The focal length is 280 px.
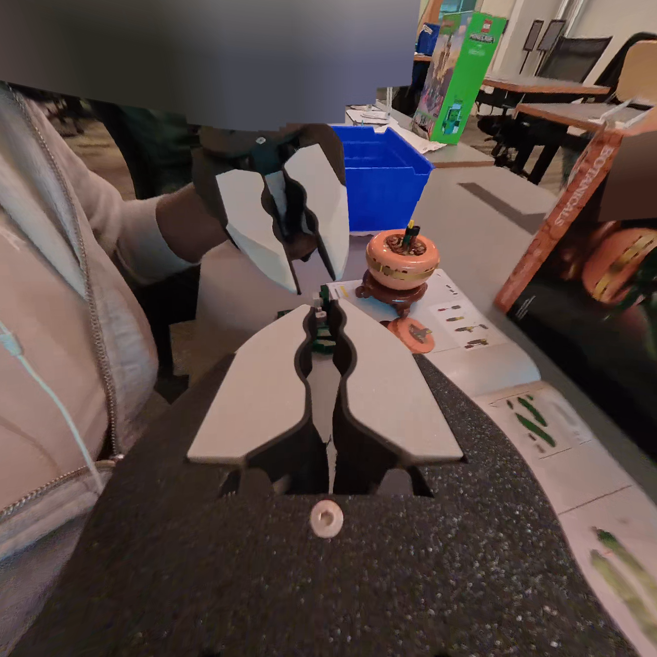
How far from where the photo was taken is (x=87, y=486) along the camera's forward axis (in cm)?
15.4

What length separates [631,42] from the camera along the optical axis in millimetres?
2610

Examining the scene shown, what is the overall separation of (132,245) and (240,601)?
14.16 inches

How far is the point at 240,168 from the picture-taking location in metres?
0.177

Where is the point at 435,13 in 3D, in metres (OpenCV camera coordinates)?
(1.438, -4.240, 3.706)

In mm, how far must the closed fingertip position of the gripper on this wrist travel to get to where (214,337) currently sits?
200

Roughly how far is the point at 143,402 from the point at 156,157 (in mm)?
868

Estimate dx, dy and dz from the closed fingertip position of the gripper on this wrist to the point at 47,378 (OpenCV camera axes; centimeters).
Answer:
(-15.5, 3.8, 1.0)

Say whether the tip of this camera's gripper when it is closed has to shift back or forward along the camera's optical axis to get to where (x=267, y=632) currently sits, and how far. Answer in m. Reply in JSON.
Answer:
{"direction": "back", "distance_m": 0.105}

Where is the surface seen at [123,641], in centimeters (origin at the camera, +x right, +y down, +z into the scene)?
(-2.8, 4.2, 3.7)

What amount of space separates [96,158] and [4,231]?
3618 mm

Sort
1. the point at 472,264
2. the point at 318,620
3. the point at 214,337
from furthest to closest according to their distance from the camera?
the point at 472,264, the point at 214,337, the point at 318,620

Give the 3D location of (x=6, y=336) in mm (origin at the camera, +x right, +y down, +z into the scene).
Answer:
(-156, 4, 133)

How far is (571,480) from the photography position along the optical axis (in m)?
0.219

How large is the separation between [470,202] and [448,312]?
373mm

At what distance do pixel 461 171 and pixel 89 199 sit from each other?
77.9cm

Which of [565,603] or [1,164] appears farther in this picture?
[1,164]

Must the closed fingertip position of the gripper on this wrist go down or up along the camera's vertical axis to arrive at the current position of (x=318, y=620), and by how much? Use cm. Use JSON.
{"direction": "down", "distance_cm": 5.1}

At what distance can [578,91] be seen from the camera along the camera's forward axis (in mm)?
1845

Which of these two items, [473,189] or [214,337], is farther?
[473,189]

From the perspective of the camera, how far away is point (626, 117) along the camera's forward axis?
1.390 meters

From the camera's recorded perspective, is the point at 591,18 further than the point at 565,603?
Yes

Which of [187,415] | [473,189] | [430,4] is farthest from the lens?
[430,4]

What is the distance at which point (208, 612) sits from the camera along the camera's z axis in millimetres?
39

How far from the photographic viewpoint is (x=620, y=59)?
2.615 meters

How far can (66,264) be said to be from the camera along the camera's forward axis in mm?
168

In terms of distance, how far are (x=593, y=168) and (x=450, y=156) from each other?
631 mm
